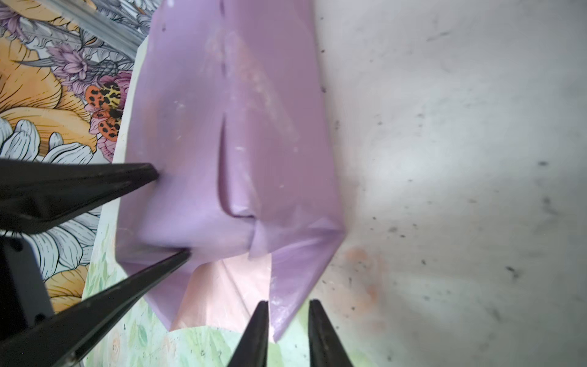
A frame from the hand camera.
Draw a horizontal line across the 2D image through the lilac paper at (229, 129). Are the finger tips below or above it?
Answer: In the 2D image, the finger tips are below the lilac paper at (229, 129).
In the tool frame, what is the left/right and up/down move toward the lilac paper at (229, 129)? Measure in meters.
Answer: Move the gripper 0.021 meters left and 0.073 meters up.
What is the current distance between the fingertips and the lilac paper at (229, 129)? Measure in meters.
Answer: Around 0.078 meters, I'd say.
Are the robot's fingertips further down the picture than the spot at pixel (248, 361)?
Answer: No.
